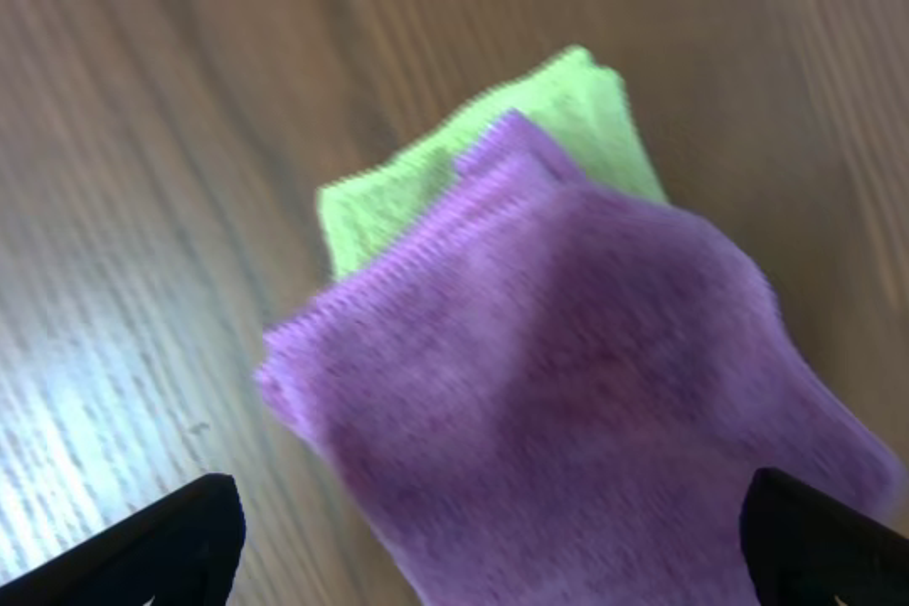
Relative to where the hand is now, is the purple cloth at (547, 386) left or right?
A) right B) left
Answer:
A)
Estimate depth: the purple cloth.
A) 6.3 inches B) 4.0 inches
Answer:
A)
